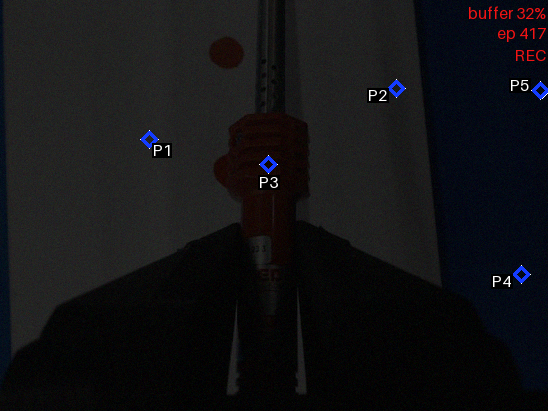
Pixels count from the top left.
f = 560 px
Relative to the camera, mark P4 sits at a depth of 324 millimetres.
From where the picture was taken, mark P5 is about 339 millimetres away.
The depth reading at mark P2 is 319 millimetres.
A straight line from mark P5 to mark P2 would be 94 millimetres long.
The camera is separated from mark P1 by 292 millimetres.
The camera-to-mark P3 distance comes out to 154 millimetres.
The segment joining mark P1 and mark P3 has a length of 154 millimetres.
